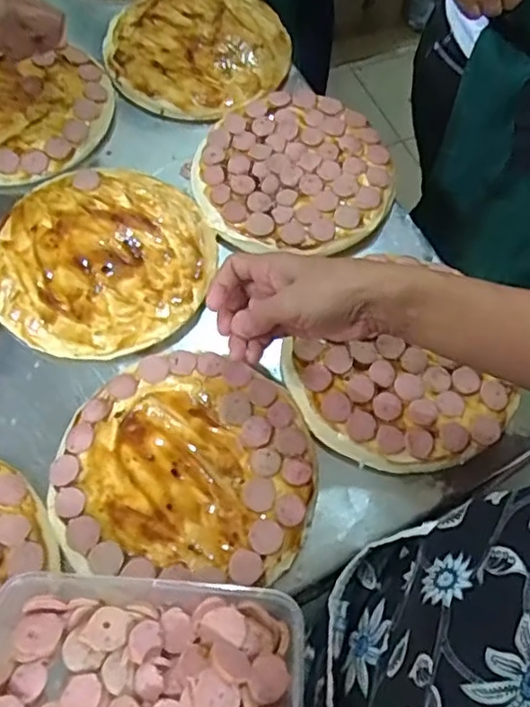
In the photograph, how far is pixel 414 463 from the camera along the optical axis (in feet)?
1.613

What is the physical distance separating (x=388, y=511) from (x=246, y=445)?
0.410 ft

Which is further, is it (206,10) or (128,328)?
(206,10)

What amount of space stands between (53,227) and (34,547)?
28.4 centimetres

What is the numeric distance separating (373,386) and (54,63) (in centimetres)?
48.7

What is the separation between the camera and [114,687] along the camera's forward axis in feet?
1.125

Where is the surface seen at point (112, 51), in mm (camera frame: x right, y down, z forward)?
(-172, -340, 687)

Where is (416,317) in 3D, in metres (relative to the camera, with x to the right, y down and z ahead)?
(0.103, -0.024, 0.413)

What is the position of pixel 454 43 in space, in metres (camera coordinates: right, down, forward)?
(0.210, -0.344, 0.664)

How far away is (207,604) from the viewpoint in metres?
0.353

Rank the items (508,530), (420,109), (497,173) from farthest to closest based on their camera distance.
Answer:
(420,109) → (497,173) → (508,530)

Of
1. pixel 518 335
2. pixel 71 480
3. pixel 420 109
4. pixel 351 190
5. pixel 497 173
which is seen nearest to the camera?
pixel 518 335

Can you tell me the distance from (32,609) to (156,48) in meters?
0.584

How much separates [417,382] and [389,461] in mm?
71

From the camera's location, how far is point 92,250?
568 mm

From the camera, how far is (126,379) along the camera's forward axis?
20.13 inches

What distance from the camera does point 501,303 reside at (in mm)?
392

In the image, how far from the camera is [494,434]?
0.506 meters

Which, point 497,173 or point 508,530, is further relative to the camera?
point 497,173

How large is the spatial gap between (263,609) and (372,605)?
0.080 meters

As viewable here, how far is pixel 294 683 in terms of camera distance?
0.333 metres

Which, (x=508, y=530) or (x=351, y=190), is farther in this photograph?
(x=351, y=190)

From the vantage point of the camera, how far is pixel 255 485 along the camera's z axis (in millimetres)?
477
